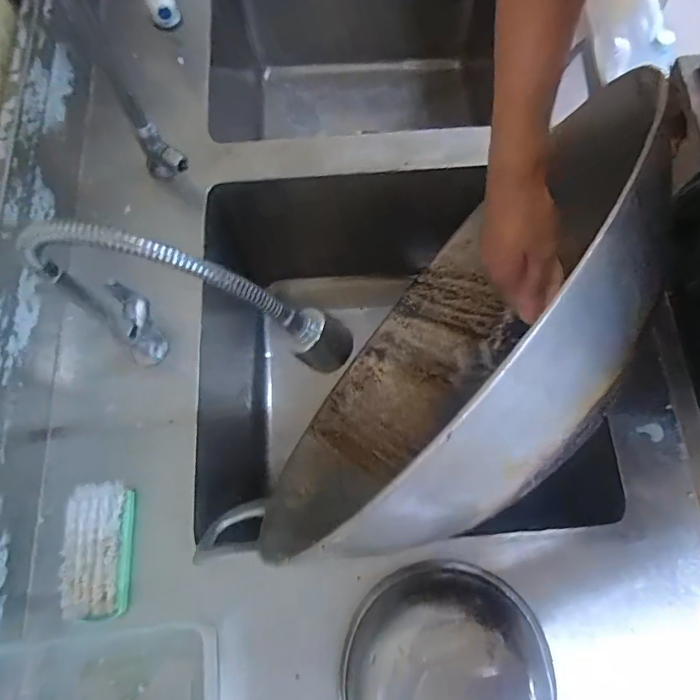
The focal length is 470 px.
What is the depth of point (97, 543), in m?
0.446
